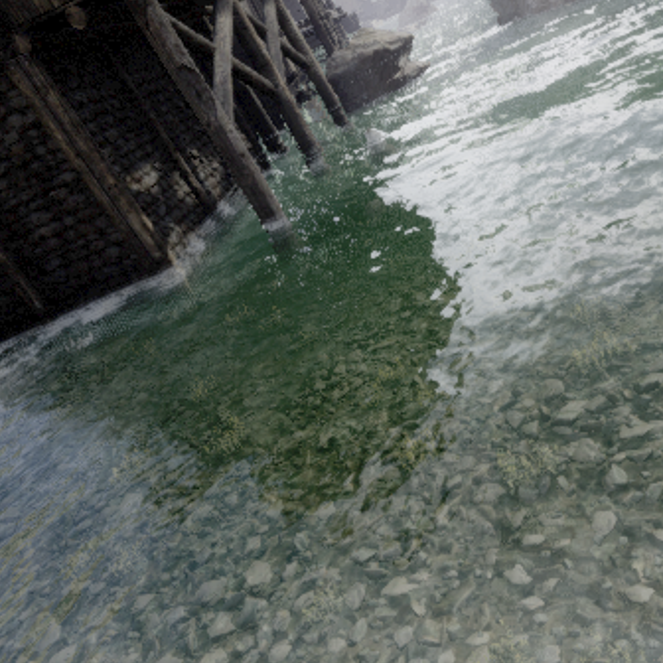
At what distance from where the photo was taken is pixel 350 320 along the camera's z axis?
8128 millimetres

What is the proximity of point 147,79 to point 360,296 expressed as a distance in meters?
8.82

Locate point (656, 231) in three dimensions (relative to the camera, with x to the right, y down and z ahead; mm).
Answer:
(3547, -1093, 6456)

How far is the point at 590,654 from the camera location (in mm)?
3122

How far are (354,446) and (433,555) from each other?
65.6 inches

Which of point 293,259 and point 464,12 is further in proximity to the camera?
point 464,12

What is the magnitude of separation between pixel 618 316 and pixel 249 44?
1216cm

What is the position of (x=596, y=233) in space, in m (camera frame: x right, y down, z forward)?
(3.13, -1.15, 7.06)

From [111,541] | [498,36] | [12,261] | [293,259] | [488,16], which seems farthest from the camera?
[488,16]

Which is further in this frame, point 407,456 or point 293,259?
point 293,259

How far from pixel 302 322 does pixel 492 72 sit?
1293 cm

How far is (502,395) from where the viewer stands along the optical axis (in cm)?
537

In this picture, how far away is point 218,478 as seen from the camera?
250 inches

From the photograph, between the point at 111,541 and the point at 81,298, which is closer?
the point at 111,541

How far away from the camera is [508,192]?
9531mm

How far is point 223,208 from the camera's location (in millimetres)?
15498

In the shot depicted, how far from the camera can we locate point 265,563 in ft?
16.3

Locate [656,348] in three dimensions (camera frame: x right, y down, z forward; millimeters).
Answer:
(2687, 135, 4859)

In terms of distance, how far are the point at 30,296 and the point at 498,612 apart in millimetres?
11624

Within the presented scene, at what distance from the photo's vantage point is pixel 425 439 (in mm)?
5347

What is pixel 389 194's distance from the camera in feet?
39.2

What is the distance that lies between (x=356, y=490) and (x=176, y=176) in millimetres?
10443

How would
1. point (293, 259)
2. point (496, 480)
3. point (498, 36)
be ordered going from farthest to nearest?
point (498, 36)
point (293, 259)
point (496, 480)
